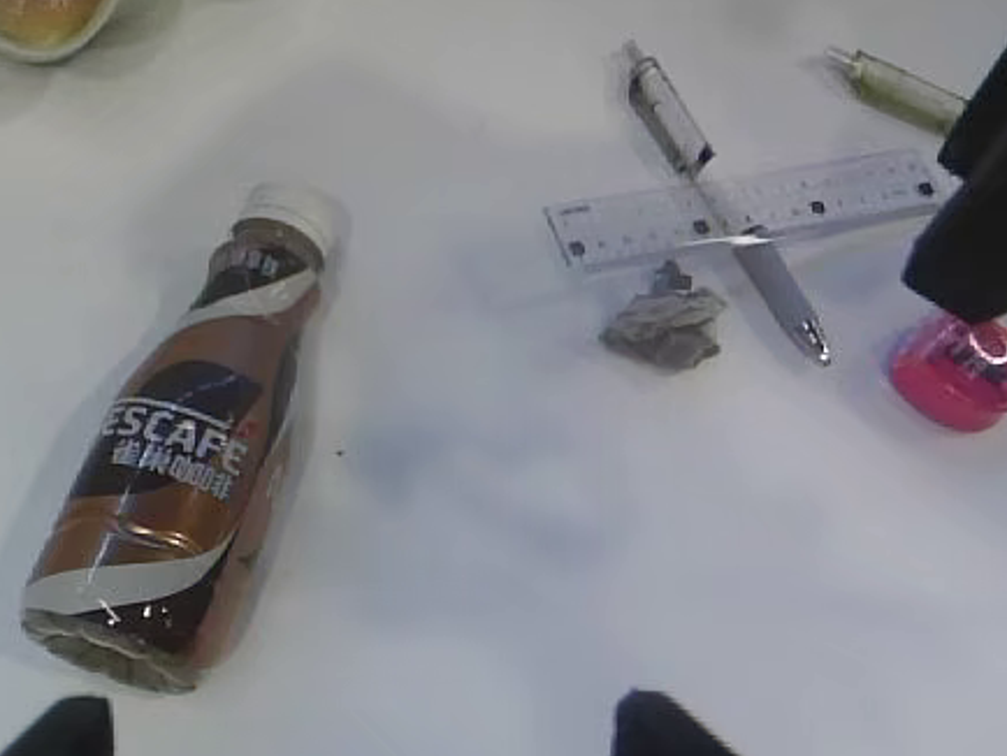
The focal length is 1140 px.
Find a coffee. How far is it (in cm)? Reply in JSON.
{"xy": [175, 478], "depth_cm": 31.5}
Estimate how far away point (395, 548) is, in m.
0.371
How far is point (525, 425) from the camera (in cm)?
39.0
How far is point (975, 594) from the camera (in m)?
0.376
